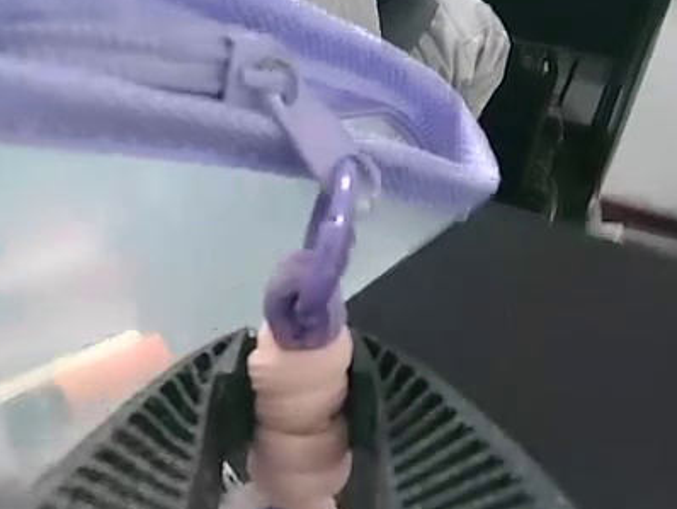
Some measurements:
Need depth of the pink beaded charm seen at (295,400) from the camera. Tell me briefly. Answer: Approximately 12.1 centimetres.
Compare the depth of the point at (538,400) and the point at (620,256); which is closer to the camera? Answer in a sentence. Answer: Pretty sure it's the point at (538,400).
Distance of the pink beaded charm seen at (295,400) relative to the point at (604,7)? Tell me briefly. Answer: Best guess: 154.6 centimetres.
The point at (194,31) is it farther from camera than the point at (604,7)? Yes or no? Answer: no
